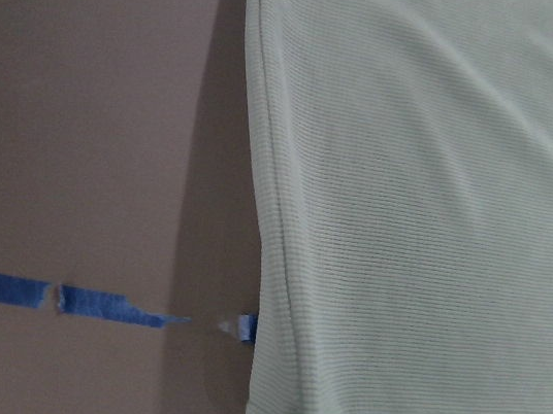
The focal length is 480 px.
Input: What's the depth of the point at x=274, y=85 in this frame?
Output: 0.192m
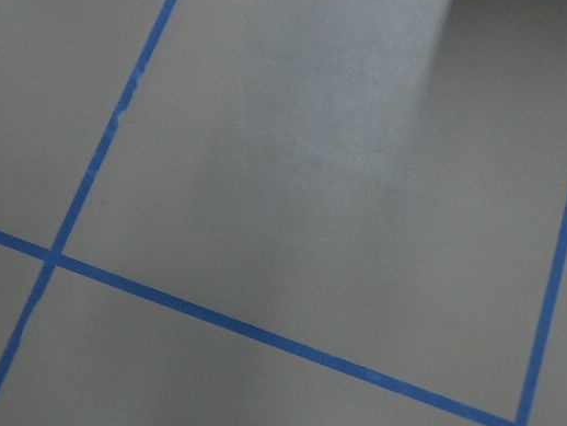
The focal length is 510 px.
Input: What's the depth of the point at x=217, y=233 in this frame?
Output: 0.425m
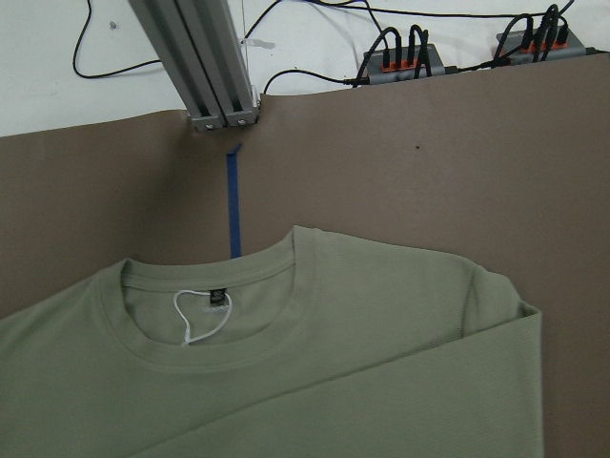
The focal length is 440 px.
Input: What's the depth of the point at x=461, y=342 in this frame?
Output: 0.370m
